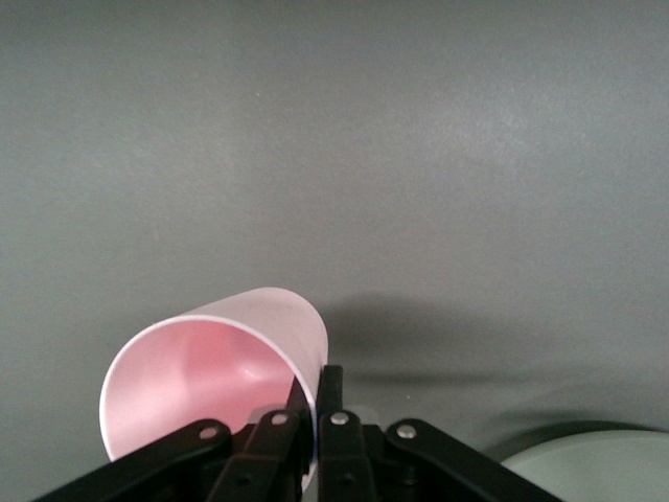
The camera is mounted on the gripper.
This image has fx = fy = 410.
1. Depth estimate for the spot at pixel [371, 481], please. Report lengths in centimeters.
The camera is 8.7 centimeters from the spot at pixel [371, 481].
2. Taking 9.7 centimeters as the threshold, is the cup @ [208, 381] beyond it from the camera?
yes
3. Say how far the cup @ [208, 381] is from the spot at pixel [194, 347]. Report lengths in centimeters.
Around 1.7 centimeters, point to point.
